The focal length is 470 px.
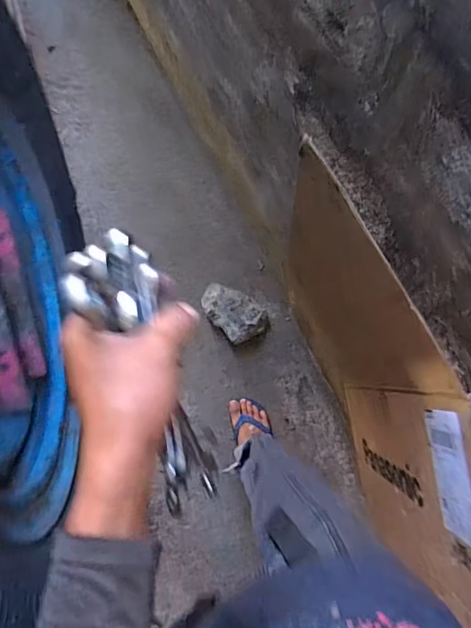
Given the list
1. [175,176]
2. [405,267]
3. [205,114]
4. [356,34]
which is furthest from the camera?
[175,176]

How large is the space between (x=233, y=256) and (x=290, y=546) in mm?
1073

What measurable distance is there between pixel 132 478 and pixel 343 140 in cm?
53.7

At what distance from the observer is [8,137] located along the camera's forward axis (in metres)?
0.495

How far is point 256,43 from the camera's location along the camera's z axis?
0.821 meters

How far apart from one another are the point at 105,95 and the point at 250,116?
954 mm

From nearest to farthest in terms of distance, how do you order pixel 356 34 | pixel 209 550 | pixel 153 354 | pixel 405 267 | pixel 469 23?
1. pixel 153 354
2. pixel 469 23
3. pixel 356 34
4. pixel 405 267
5. pixel 209 550

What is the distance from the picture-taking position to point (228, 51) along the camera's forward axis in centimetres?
98.9

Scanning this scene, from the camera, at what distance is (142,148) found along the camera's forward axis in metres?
1.673

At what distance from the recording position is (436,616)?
0.419 m

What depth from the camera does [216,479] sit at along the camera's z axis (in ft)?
4.166

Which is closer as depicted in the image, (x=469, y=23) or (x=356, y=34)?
(x=469, y=23)

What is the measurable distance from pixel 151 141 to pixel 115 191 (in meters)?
0.253

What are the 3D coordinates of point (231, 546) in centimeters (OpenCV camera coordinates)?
(-1.1, 61.4, 123.7)

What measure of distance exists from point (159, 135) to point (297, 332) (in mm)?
897

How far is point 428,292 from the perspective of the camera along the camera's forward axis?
58.6 cm

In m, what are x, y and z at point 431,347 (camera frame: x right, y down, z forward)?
(0.211, 0.036, 0.503)

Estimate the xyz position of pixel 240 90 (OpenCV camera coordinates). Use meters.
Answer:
(0.010, -0.491, 1.028)

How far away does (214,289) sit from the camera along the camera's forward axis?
4.540ft

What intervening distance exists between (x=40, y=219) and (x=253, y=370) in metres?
0.895

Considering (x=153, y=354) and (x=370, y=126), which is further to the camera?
(x=370, y=126)

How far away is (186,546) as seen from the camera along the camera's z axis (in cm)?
122.7

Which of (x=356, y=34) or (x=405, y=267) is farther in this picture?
(x=405, y=267)
